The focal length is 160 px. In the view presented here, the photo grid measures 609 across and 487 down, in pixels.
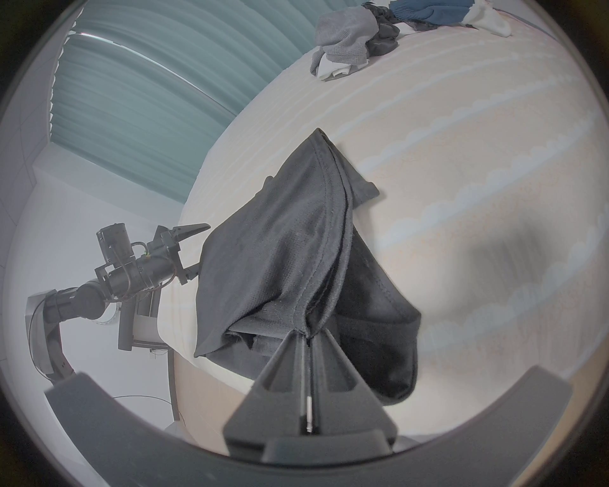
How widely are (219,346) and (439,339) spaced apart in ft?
0.75

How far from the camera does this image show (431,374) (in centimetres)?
6.6

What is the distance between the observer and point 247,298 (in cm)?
14.9

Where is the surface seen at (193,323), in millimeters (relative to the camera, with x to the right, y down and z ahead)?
(-237, 170, 289)

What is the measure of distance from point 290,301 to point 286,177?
13.1 cm

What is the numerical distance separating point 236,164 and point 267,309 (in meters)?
0.43

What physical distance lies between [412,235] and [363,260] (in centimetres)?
3.9

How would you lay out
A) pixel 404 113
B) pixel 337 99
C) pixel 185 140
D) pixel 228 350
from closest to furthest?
pixel 404 113
pixel 228 350
pixel 337 99
pixel 185 140

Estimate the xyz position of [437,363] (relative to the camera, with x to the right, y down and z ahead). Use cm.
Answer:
(7.9, 7.1, 6.7)

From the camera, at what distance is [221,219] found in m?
0.34

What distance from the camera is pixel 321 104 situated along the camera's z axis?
0.24 meters

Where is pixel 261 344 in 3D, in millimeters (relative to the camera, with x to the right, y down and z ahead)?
(-43, 100, 147)

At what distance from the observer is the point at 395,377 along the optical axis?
75 millimetres

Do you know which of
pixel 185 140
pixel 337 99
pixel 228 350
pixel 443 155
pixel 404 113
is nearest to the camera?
pixel 443 155

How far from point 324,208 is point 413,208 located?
0.07 m

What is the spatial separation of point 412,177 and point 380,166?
3.3cm

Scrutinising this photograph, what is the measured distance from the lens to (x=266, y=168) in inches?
10.79

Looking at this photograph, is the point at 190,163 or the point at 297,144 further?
the point at 190,163

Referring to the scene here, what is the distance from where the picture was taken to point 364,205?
0.13 meters

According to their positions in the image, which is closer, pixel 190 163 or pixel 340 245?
pixel 340 245

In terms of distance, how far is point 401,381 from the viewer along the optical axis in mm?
73

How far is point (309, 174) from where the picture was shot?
0.530 ft

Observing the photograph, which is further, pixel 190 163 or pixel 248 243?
pixel 190 163
